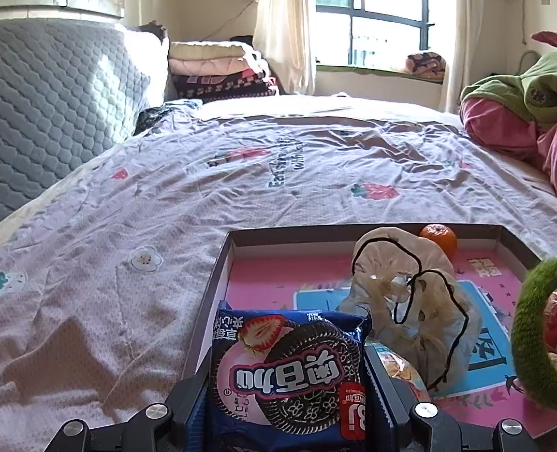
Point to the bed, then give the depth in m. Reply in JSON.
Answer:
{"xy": [106, 235], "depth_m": 0.322}

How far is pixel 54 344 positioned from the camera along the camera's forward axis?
178 millimetres

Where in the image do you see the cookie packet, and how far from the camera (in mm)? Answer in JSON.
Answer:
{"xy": [290, 380], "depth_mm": 84}

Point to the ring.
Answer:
(556, 331)

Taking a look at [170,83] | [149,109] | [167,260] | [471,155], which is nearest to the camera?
[167,260]

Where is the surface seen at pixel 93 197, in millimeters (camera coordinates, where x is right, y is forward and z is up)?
(-321, 450, 62)

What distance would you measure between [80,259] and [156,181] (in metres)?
0.213

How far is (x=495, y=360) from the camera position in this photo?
0.153 m

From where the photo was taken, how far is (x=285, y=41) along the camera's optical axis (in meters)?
2.186

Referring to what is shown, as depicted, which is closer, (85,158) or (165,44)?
(85,158)

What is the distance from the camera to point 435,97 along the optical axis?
250.3 cm

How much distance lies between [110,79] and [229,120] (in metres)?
0.576

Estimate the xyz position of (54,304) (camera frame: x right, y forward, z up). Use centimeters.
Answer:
(-21.6, 22.0, -6.3)

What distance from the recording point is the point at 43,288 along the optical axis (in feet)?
0.818

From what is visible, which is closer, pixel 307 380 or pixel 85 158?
pixel 307 380

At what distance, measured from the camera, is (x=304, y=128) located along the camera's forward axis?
0.728 meters

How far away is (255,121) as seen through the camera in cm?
83.4

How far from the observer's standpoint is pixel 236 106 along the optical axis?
123.7 cm

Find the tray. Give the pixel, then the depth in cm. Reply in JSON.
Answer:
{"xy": [222, 283], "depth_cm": 24.2}

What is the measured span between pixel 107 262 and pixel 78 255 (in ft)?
0.201

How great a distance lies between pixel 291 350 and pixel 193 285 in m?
0.183
